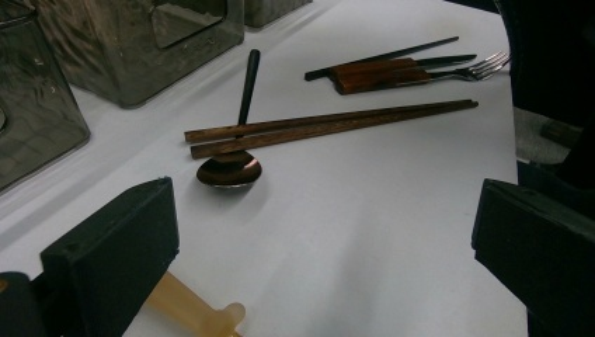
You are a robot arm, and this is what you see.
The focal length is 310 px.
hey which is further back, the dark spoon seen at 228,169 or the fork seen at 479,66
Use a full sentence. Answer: As for the dark spoon seen at 228,169 and the fork seen at 479,66, the farther away is the fork.
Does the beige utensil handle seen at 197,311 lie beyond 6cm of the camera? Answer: Yes
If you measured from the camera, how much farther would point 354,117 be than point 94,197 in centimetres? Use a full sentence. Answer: In this image, point 354,117 is behind point 94,197 by roughly 6.8cm.
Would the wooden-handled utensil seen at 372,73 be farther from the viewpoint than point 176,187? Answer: Yes
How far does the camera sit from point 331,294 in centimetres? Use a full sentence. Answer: Measured from the camera, point 331,294 is 14.4cm away.
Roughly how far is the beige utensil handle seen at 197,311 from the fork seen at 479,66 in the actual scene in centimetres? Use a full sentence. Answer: Measured in 3D, the distance from the beige utensil handle seen at 197,311 to the fork seen at 479,66 is 35.6cm.
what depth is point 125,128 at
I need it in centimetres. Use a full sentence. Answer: Measured from the camera, point 125,128 is 20.3cm away.
